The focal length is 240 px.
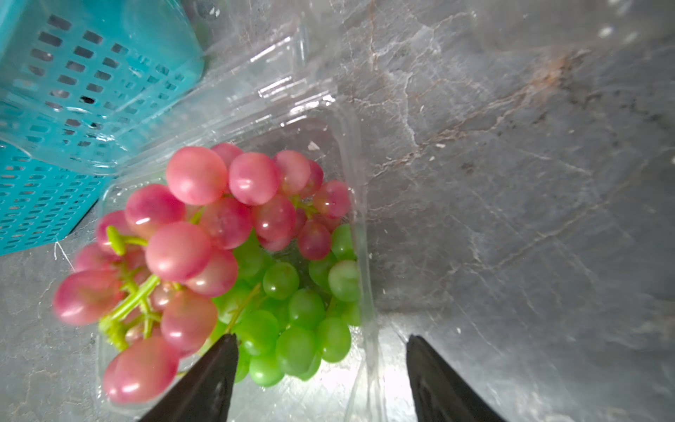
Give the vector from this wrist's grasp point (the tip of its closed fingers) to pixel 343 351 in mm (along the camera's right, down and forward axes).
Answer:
(8, 11, 17)

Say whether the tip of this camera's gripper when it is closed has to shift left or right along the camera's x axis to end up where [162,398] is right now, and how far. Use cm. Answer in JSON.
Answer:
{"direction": "left", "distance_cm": 4.1}

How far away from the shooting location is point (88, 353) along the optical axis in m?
0.255

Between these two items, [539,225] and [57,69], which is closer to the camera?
[539,225]

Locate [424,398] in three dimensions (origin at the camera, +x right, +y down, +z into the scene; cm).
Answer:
(3.5, 6.2, 8.4)

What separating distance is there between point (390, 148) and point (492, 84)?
0.056 m

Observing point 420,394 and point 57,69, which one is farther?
point 57,69

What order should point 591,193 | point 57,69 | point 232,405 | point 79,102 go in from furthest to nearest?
point 79,102 > point 57,69 > point 591,193 > point 232,405

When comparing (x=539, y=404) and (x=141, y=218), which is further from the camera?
(x=539, y=404)

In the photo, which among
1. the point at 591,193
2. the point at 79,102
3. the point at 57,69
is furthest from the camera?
the point at 79,102

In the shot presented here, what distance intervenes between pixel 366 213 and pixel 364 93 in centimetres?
6.9

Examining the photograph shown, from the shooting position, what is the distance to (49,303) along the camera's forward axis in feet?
0.964

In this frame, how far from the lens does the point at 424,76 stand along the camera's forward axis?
13.2 cm

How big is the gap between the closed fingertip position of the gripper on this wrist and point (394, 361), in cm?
6.0

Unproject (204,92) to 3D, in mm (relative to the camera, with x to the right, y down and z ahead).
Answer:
(-102, -94, 201)

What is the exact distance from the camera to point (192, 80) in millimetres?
195

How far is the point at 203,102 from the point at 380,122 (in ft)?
0.502

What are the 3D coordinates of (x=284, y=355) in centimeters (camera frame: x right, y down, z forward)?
(-1.8, 6.0, 10.5)

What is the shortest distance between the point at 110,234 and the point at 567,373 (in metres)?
0.198

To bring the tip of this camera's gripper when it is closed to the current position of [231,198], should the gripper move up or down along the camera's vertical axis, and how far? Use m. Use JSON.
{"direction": "up", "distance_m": 0.055}

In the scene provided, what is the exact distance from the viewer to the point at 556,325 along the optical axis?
106 millimetres

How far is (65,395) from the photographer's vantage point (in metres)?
0.269

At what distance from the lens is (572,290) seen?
0.104m

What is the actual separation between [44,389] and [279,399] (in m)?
0.350

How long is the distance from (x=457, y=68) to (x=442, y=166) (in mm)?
49

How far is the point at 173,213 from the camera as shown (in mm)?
90

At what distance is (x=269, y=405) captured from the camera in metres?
0.163
